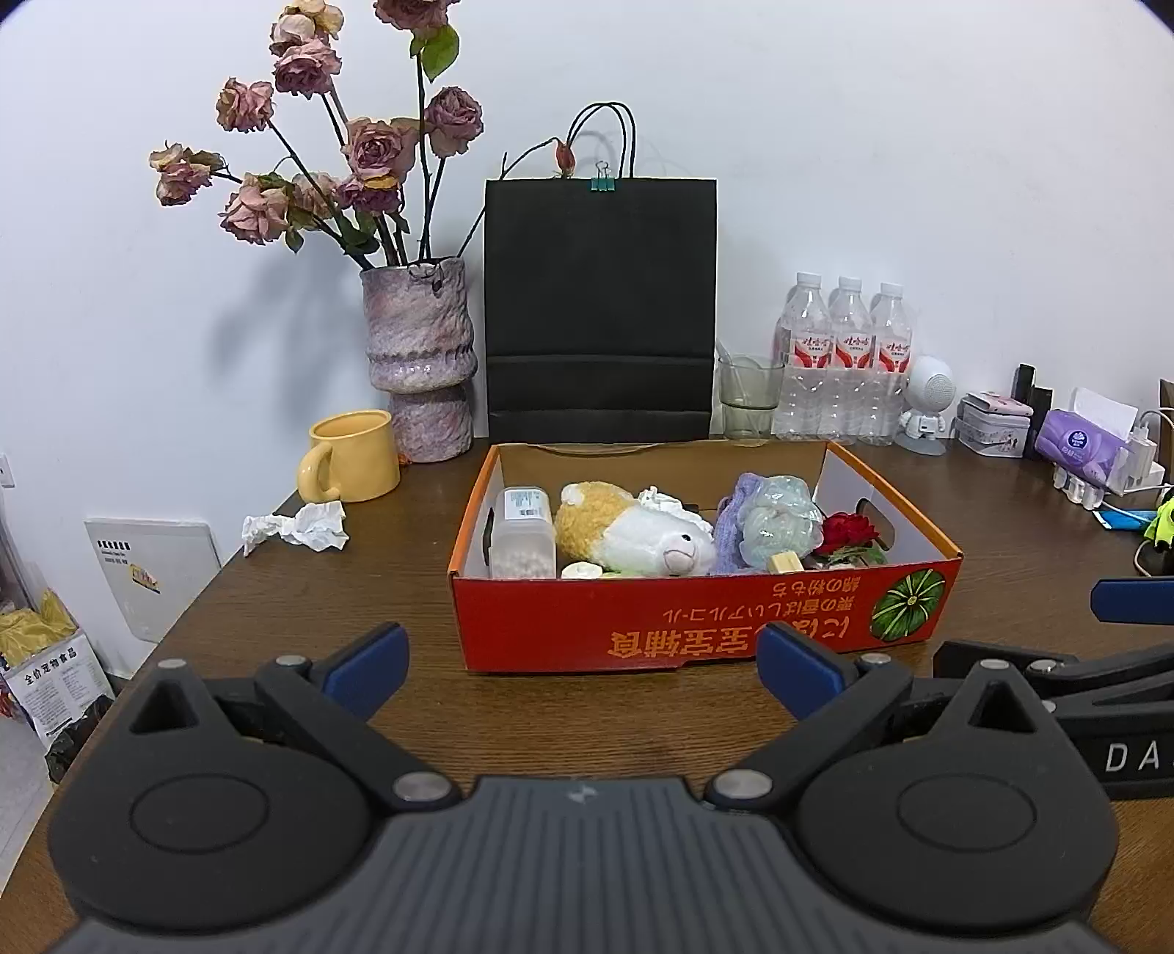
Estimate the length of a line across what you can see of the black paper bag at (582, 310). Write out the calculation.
Physical size ≈ 25.0 cm
Endpoints: (485, 310), (715, 310)
Size in the image = 715 − 485 = 230 px
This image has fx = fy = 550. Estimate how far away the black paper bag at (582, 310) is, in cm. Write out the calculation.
Depth = focal length × physical size / size in the image = 550 × 25.0 / 230 = 59.8 cm
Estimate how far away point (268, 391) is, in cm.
72.4
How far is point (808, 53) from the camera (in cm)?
50.1
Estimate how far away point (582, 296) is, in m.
0.56
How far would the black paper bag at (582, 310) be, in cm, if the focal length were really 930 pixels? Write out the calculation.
Depth = focal length × physical size / size in the image = 930 × 25.0 / 230 = 101.1 cm
